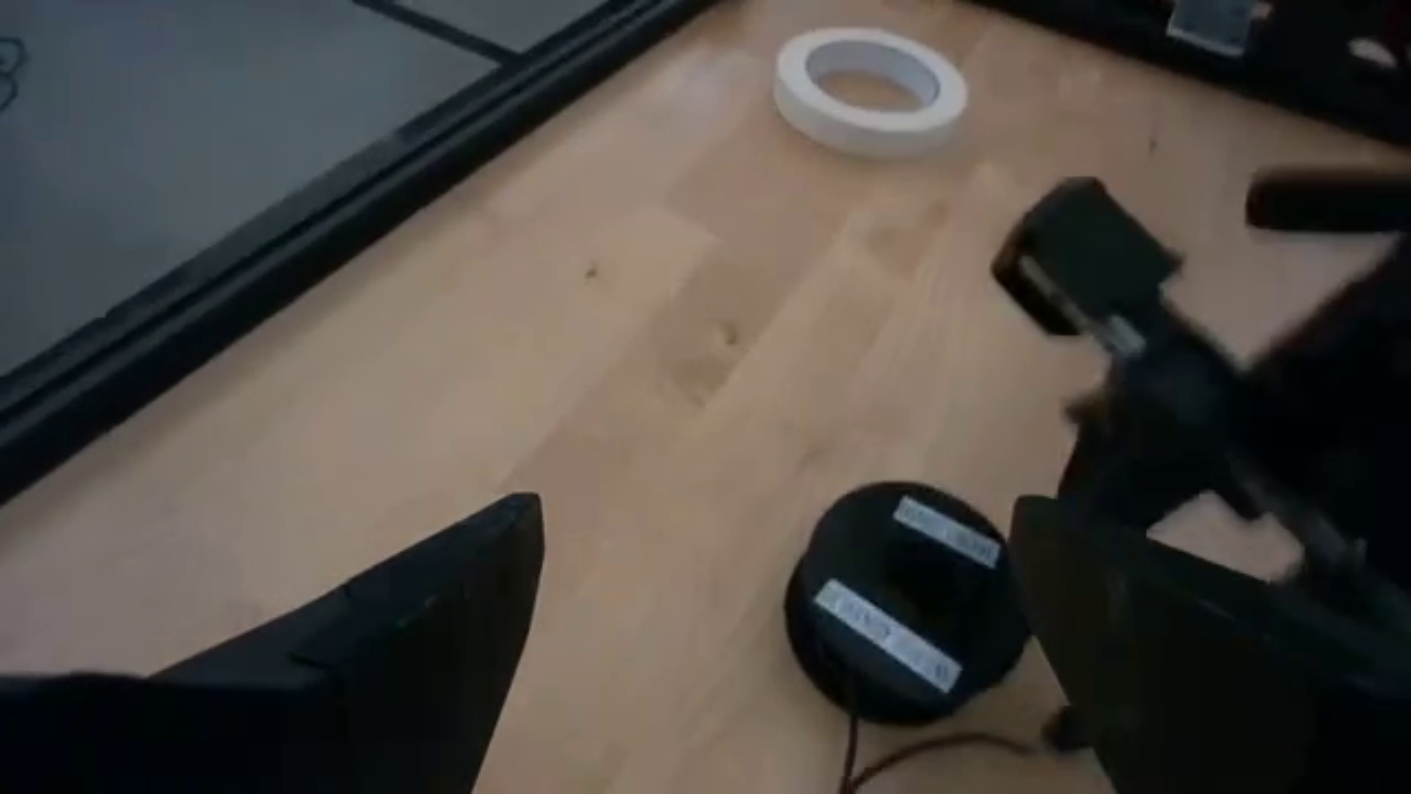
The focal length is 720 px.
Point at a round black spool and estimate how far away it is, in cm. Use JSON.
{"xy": [942, 594], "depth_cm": 20.6}
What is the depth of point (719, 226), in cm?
35.0
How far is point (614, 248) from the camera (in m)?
0.33
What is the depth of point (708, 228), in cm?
34.8
